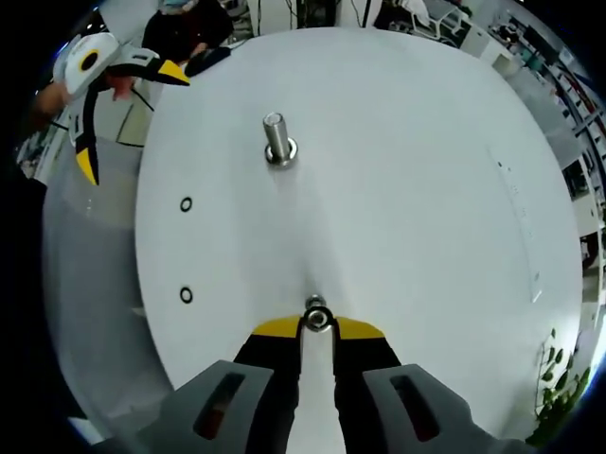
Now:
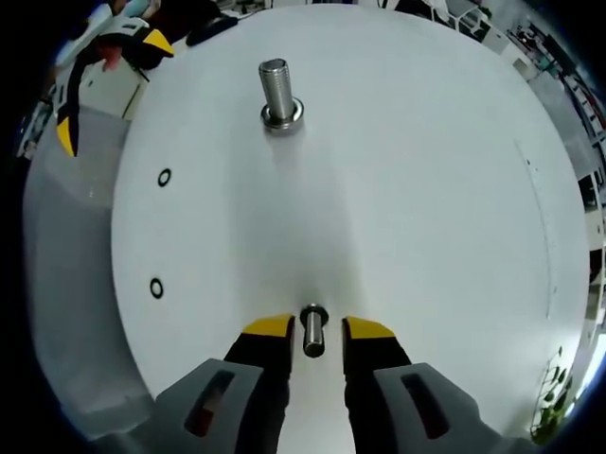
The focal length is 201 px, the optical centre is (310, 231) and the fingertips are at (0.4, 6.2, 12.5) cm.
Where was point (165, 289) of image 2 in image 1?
[193, 296]
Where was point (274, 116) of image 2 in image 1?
[275, 155]
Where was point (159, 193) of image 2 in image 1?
[181, 217]
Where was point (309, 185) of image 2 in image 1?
[304, 209]
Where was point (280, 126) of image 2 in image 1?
[280, 163]
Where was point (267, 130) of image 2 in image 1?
[269, 166]
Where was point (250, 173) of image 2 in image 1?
[258, 201]
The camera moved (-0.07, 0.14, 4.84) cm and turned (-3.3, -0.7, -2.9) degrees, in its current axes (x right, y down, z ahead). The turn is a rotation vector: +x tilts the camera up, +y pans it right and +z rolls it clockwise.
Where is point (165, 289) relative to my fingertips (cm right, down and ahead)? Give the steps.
In image 1: (193, 296)
Lens distortion: too large to triangulate
Estimated depth ≈ 13.6 cm
Right of the camera ≈ -12.6 cm
Down from the camera ≈ 5.1 cm
Offset = (right, down, depth) - fingertips = (-12.6, 5.1, 13.6) - (0.4, 6.2, 12.5) = (-13.0, -1.1, 1.1) cm
Between the fingers? no
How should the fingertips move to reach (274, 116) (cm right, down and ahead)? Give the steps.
In image 1: (275, 155)
Lens distortion: too large to triangulate
Estimated depth ≈ 13.8 cm
Right of the camera ≈ -2.8 cm
Down from the camera ≈ -9.0 cm
Offset = (right, down, depth) - fingertips = (-2.8, -9.0, 13.8) - (0.4, 6.2, 12.5) = (-3.2, -15.2, 1.3) cm
Between the fingers? no
